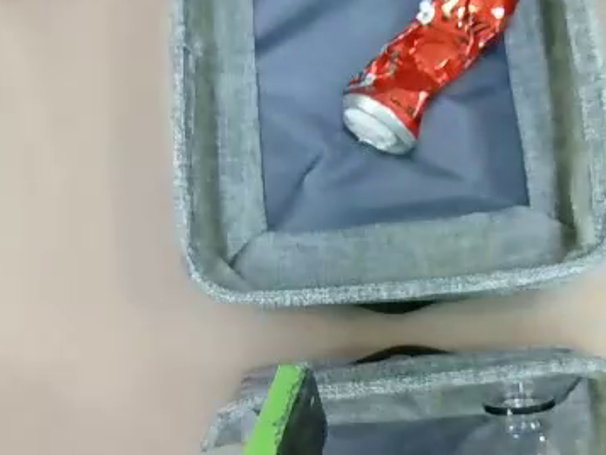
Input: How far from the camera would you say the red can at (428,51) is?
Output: Roughly 336 mm.
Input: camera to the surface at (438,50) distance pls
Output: 337 mm or so.
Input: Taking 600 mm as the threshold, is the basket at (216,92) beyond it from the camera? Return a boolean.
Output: False
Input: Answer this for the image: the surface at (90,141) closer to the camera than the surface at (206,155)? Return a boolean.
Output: False
